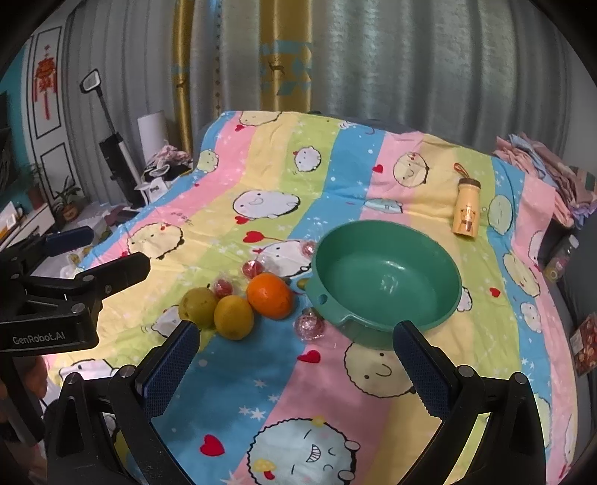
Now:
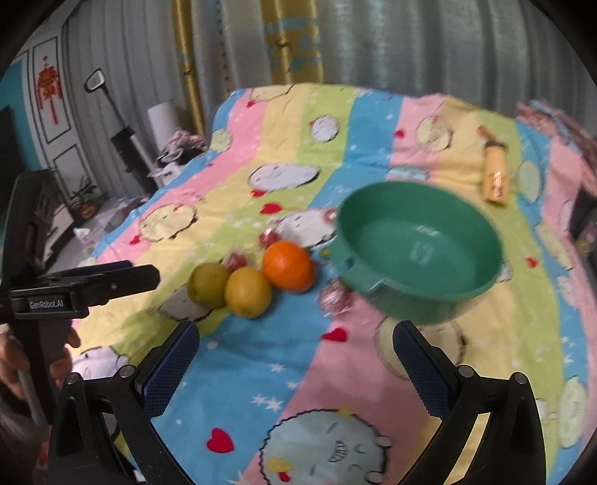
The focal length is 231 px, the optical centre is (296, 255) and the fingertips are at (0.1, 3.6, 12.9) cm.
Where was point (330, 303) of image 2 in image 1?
[305, 329]
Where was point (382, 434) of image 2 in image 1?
[350, 439]
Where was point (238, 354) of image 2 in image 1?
[225, 371]
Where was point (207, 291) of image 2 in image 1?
[197, 314]
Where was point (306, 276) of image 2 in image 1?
[285, 306]
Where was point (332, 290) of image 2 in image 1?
[307, 319]
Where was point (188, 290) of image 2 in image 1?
[180, 311]
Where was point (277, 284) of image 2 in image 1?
[259, 311]
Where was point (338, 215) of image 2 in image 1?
[315, 252]
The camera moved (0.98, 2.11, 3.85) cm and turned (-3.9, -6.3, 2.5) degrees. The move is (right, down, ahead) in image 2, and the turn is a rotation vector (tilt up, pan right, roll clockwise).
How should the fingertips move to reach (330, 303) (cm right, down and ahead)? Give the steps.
Same point in image 1: (305, 329)
Lens distortion: small
Corrected for the turn = (305, 329) rotated by (3.9, 6.3, -2.5) degrees = (333, 312)
Shift in y = 312 - 303 = 9 px, too small to triangulate
Depth by eye ≈ 24.0 cm
Right of the camera = (x - centre x) · depth / focal length = (330 - 296) · 24.0 / 231 = 3.5 cm
Down from the camera = (y - centre y) · depth / focal length = (303 - 255) · 24.0 / 231 = 5.0 cm
Offset = (right, down, depth) - fingertips = (3.5, 5.0, 24.0) - (0.1, 3.6, 12.9) = (3.4, 1.4, 11.1) cm
If I closed now, would that point be between the fingertips? no
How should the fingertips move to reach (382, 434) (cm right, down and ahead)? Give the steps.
Same point in image 1: (350, 439)
Lens distortion: too large to triangulate
Depth by eye ≈ 14.6 cm
Right of the camera ≈ 7.5 cm
Down from the camera ≈ 15.7 cm
Offset = (right, down, depth) - fingertips = (7.5, 15.7, 14.6) - (0.1, 3.6, 12.9) = (7.4, 12.1, 1.7) cm
If I closed now, would that point be between the fingertips? no
